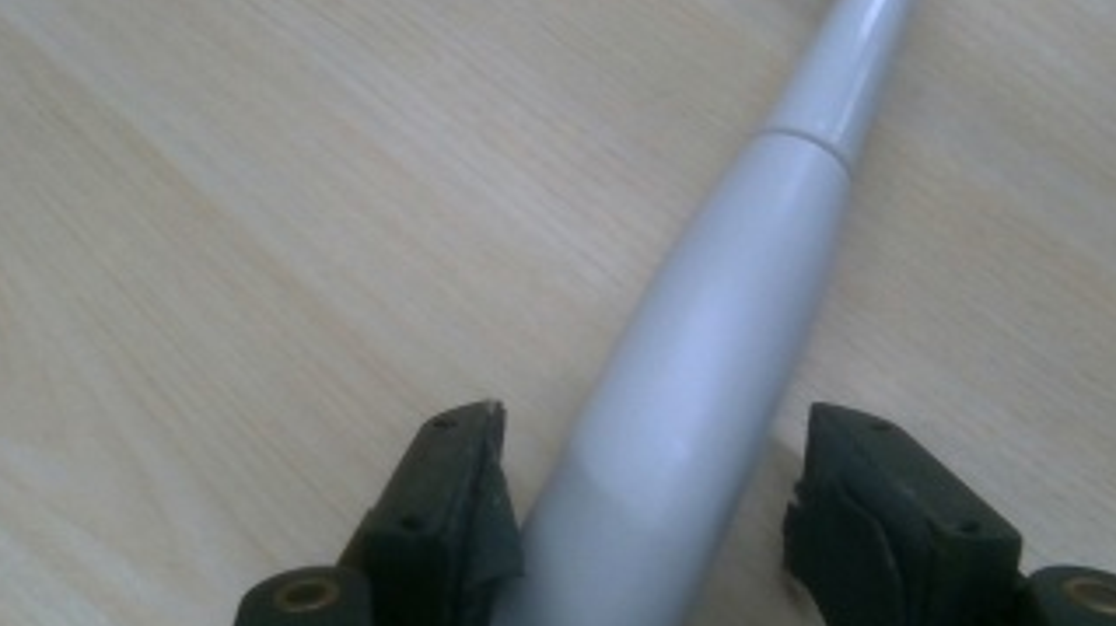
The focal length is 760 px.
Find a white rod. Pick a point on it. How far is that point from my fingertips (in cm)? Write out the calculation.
Where the fingertips would meet: at (643, 453), depth ≈ 11.2 cm
White rod: at (624, 533), depth ≈ 10.4 cm
Ahead = object depth − fingertip depth = 10.4 − 11.2 = -0.8 cm
Right of the fingertips ≈ -0.3 cm
Down from the fingertips ≈ 1.1 cm
Distance = √(ahead² + right² + down²) = √((-0.8)² + (-0.3)² + 1.1²) = 1.4 cm
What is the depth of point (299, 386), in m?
0.128
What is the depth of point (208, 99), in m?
0.140
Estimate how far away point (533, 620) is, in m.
0.091
